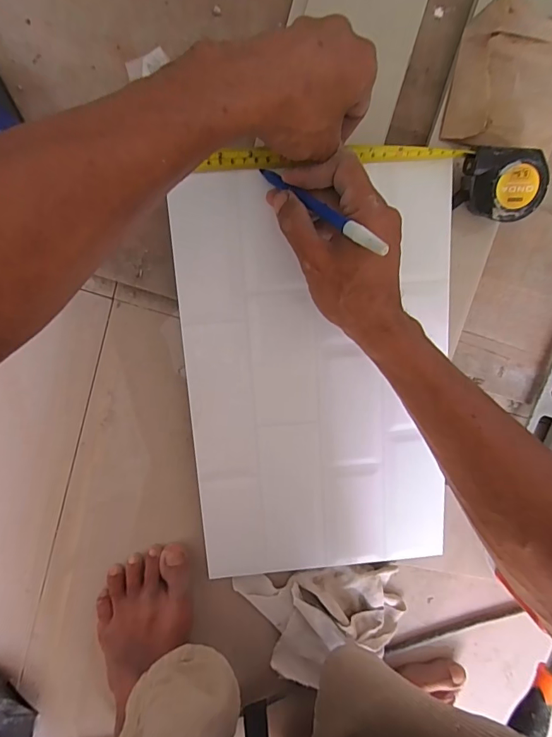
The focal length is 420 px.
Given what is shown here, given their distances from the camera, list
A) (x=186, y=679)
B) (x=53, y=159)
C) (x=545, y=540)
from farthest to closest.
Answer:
(x=186, y=679) > (x=545, y=540) > (x=53, y=159)

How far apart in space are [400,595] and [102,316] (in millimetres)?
442

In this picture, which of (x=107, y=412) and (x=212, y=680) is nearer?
(x=212, y=680)

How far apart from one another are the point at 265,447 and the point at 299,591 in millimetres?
173

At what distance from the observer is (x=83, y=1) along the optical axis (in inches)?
14.24

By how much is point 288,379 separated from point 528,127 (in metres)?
0.32

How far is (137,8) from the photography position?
0.37m

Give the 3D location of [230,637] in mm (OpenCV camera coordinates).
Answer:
(-51, 306, 484)

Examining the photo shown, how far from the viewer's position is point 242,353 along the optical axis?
0.40 meters

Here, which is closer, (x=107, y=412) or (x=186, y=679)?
(x=186, y=679)

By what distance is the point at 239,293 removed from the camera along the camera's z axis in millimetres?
387

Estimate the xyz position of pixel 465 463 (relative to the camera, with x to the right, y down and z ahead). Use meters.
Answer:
(0.133, 0.067, 0.299)

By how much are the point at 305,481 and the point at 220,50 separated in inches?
13.97

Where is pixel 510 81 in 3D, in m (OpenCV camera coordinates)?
(0.209, -0.256, 0.379)

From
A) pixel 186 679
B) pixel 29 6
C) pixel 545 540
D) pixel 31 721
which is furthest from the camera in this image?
pixel 31 721

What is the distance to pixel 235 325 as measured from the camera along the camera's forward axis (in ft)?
1.29

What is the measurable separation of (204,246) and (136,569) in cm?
33.6

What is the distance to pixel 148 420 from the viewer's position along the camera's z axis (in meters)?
0.44

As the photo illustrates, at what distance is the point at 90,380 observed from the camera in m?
0.42

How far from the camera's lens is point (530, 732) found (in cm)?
39.7

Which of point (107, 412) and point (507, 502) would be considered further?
point (107, 412)

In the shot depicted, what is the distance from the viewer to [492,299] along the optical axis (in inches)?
16.75

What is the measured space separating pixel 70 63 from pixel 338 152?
0.26 meters
